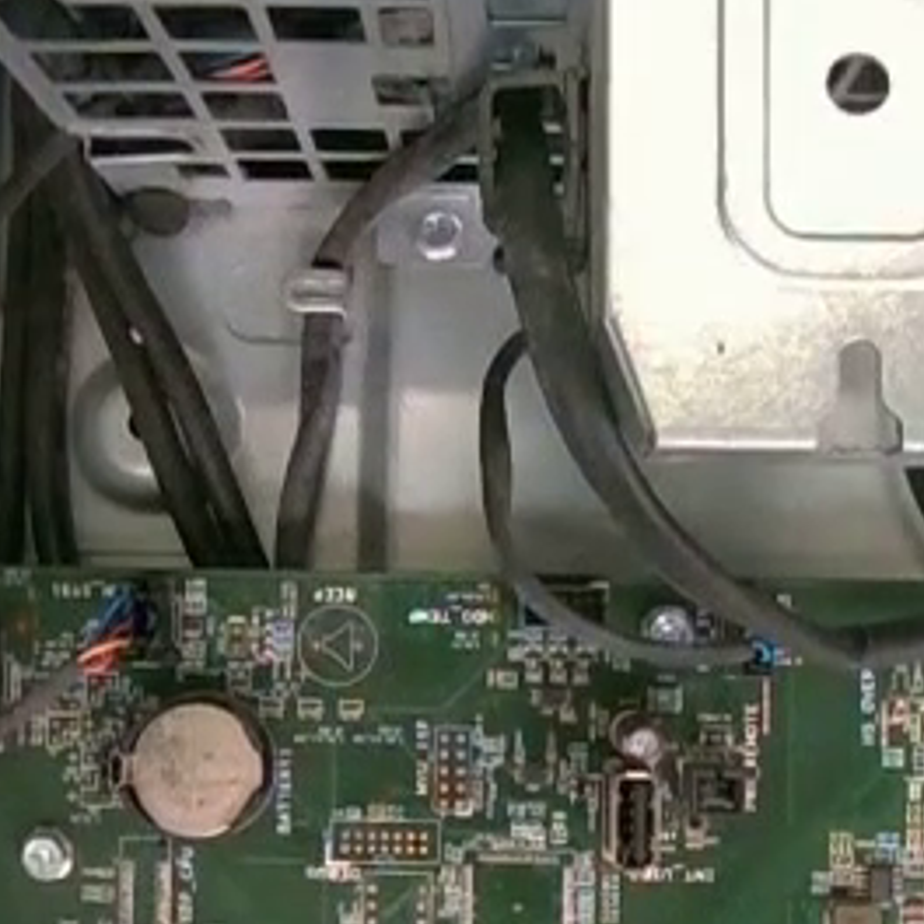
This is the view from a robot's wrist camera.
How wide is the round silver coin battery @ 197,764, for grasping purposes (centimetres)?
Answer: 2.1
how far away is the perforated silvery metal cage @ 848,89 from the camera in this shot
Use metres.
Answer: 0.134
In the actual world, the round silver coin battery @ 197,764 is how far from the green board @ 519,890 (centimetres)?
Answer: 5.2
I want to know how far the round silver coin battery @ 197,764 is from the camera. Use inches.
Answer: 8.1
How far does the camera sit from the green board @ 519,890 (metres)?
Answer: 0.211
